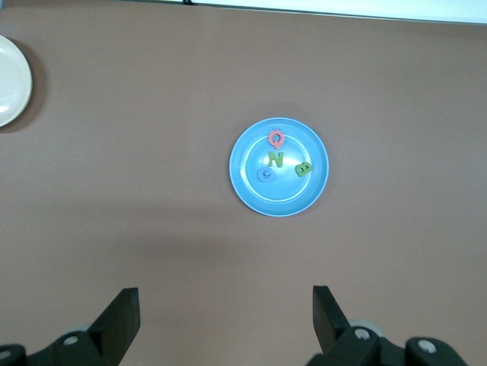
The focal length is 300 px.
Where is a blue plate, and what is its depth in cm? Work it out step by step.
Pixel: (279, 168)
Edge pixels: (229, 166), (328, 166)
Size in the image = 328 − 229 = 99 px
Real size ≈ 19.9 cm
Distance = focal length × real size / size in the image = 300 × 19.9 / 99 = 60.3 cm
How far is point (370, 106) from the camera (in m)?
0.61
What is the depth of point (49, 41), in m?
0.61
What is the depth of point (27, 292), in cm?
62.8
